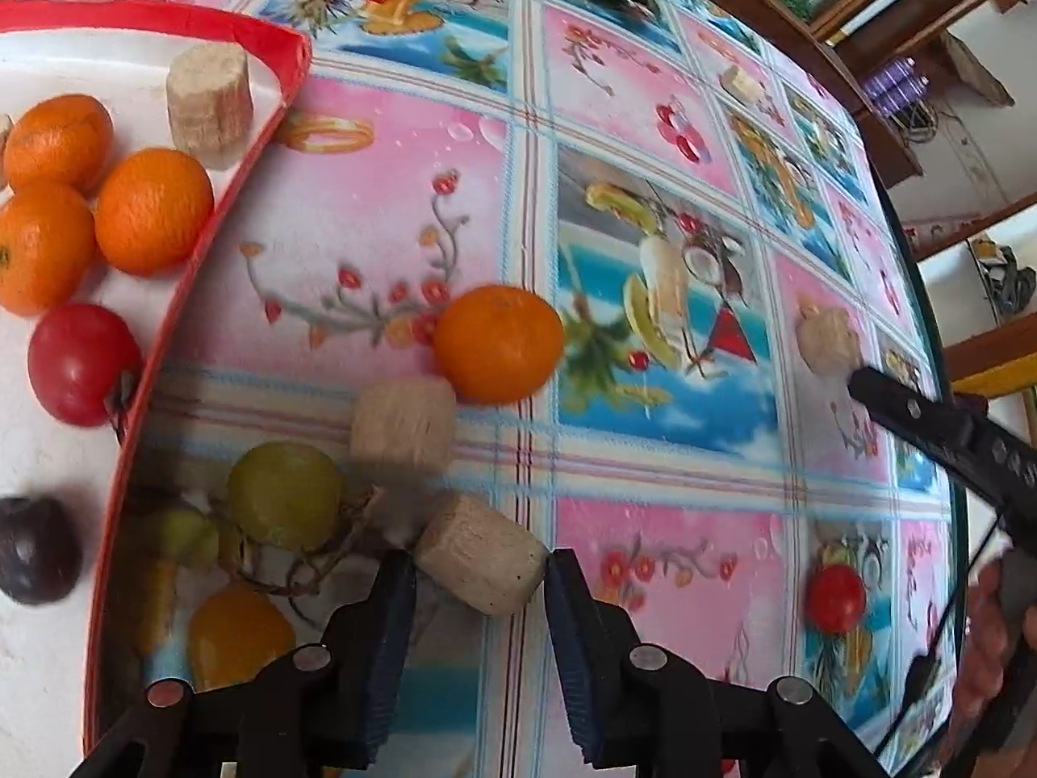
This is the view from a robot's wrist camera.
- If the image were mirrored left to right before planning, on which side, left or right, would the green grape at <285, 490> appear?
- right
- Which image half, left or right, should the arm drop a lid in so it is on the other side from the green grape at <285, 490>?
- right
